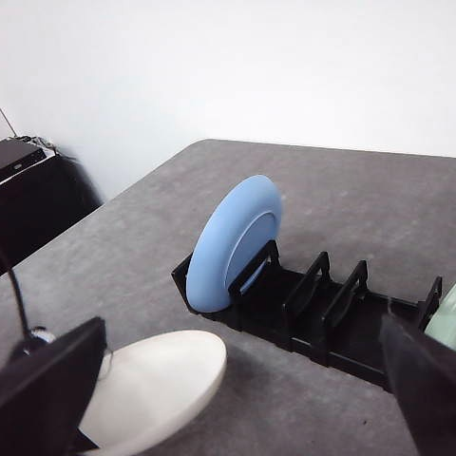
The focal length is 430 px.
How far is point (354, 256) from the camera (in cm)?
64.0
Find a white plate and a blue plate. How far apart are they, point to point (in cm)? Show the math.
White plate: at (155, 389), depth ≈ 42.6 cm
Blue plate: at (231, 243), depth ≈ 50.2 cm
Difference in the image plane ≈ 15.9 cm
Depth difference = 50.2 - 42.6 = 7.6 cm
Distance = √(difference in the image plane² + depth difference²) = √(15.9² + 7.6²) = 17.6 cm
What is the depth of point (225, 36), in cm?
92.7
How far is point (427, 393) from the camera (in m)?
0.099
